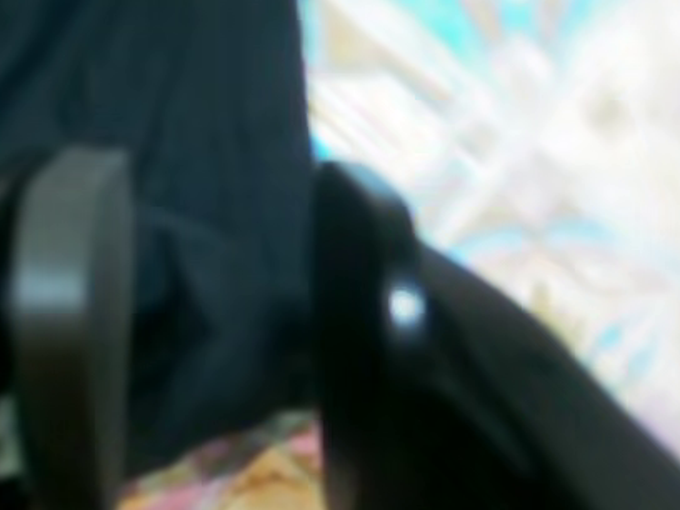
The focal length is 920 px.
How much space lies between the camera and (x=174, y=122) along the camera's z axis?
0.20 m

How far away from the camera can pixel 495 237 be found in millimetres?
211

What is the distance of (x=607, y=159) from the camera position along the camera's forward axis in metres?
0.21

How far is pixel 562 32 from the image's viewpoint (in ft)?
0.69

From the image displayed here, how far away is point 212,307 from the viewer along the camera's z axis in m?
0.19

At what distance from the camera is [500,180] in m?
0.21

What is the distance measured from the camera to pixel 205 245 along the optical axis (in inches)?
7.50

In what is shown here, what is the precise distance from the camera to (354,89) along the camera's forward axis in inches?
8.38

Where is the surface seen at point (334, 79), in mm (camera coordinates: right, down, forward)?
(-2, -40, 213)

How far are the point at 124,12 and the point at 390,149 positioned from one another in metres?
0.07

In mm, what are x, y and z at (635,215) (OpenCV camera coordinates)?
(62, -8, 208)

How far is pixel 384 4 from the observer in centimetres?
21.4

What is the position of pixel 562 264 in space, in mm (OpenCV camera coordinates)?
(47, 2, 209)

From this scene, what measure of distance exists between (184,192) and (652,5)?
10.8cm
